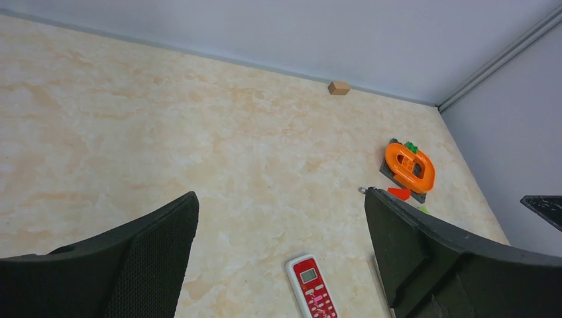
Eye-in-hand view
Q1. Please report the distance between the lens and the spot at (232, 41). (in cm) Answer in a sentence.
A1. It's 62.7 cm away.

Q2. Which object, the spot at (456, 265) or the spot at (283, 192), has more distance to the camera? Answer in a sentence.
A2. The spot at (283, 192) sits farther back.

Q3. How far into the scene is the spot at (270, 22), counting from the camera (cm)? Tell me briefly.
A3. Close to 60.4 cm.

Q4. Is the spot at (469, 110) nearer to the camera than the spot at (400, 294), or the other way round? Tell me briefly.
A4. The spot at (400, 294), it seems.

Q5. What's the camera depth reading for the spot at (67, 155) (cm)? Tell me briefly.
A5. Depth: 40.2 cm.

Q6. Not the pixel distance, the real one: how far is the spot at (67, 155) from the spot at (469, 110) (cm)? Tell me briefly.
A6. roughly 103.7 cm

